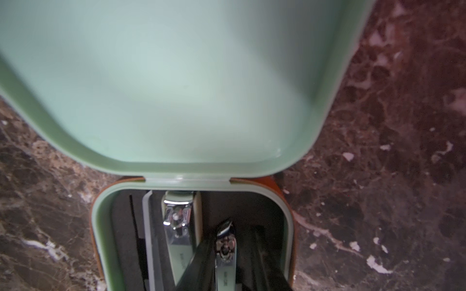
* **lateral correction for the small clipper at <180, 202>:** left
